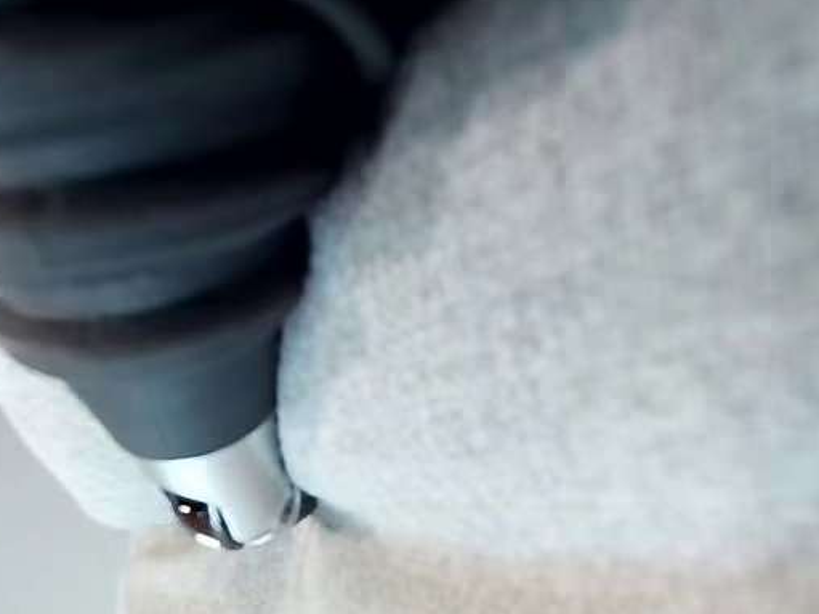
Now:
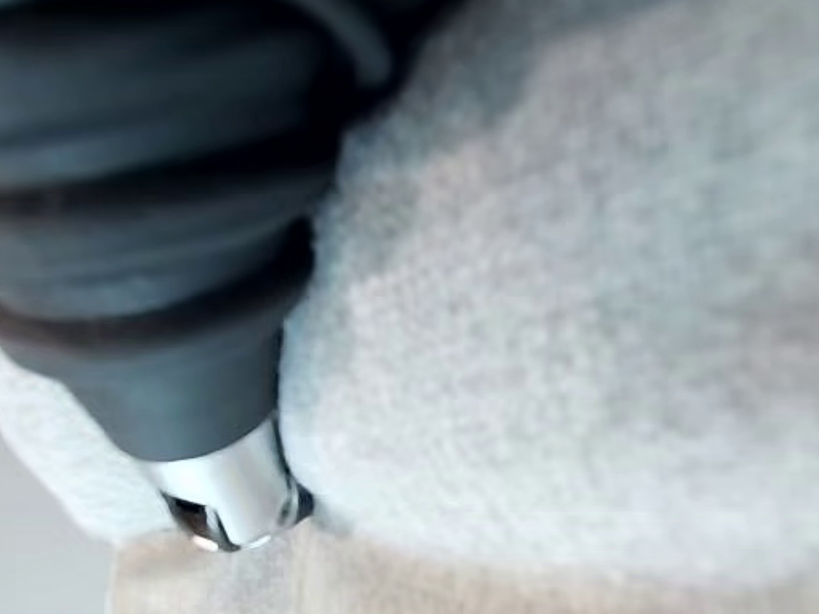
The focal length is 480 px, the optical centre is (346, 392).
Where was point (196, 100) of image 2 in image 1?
on the gripper
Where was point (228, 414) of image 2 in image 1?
on the gripper
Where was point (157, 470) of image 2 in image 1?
on the gripper
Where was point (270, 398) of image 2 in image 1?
on the gripper
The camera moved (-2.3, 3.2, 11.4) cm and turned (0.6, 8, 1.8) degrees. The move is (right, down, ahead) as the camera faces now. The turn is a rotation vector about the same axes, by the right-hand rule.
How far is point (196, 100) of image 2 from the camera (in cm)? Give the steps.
Same point in image 1: it moves with the camera, so can't triangulate
Depth by eye ≈ 4.8 cm
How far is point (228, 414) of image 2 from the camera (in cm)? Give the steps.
Same point in image 1: it moves with the camera, so can't triangulate
Depth by eye ≈ 6.9 cm
